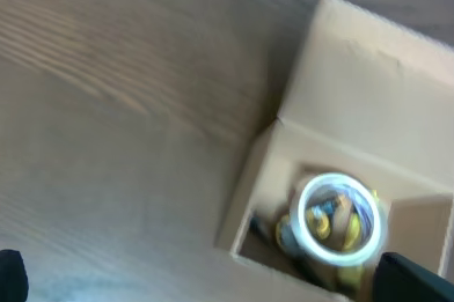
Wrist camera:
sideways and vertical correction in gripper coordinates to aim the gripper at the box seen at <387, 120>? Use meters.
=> right 0.190 meters / down 0.076 meters
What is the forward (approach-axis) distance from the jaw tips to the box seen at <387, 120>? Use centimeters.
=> approx. 27.3 centimeters
